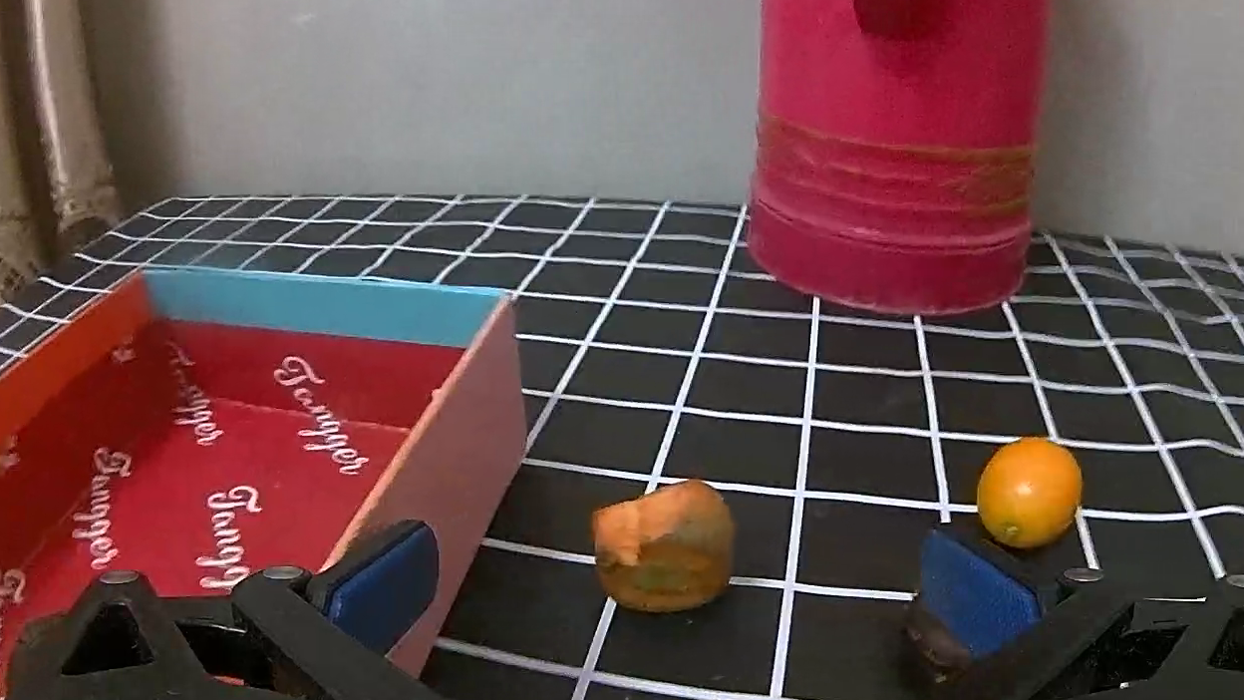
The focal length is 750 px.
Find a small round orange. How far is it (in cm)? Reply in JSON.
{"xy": [1026, 493], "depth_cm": 18.8}
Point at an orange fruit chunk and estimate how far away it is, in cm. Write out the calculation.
Location: (663, 544)
Endpoints: (598, 575), (735, 529)
Span in pixels = sqrt((735 - 598)^2 + (575 - 529)^2) = 145 px
Real span: about 3.5 cm
Distance from the camera = focal length * real span / span in pixels = 750 * 3.5 / 145 = 18.1 cm
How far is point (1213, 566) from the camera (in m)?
0.182
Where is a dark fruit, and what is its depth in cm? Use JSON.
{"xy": [928, 641], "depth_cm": 15.6}
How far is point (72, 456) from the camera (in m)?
0.201
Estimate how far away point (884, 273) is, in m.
0.319
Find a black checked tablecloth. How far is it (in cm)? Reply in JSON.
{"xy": [1179, 375], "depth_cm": 27.5}
